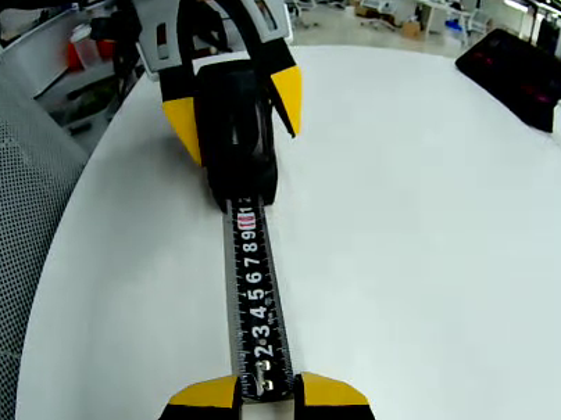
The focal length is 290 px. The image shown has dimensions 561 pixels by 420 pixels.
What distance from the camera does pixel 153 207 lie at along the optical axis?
196mm

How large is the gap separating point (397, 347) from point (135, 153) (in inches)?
10.16

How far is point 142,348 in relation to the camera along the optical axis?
12.8 centimetres

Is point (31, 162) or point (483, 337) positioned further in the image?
point (31, 162)

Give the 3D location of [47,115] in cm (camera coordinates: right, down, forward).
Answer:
(-25.4, -11.1, 23.8)

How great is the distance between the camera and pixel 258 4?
163 millimetres

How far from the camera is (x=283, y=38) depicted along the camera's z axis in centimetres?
17.6

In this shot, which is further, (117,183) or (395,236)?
(117,183)

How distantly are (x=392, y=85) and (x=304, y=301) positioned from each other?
30.1 centimetres

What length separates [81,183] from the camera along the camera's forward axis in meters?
0.23

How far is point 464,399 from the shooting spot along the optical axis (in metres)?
0.10

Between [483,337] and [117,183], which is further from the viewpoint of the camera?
[117,183]

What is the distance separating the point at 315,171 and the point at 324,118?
78mm

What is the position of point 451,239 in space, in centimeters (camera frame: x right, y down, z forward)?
(11.3, 1.7, 16.9)

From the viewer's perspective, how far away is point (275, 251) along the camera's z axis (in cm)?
16.9

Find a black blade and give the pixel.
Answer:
[254,295]

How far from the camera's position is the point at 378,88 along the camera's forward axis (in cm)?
31.9

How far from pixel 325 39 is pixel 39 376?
10.366ft
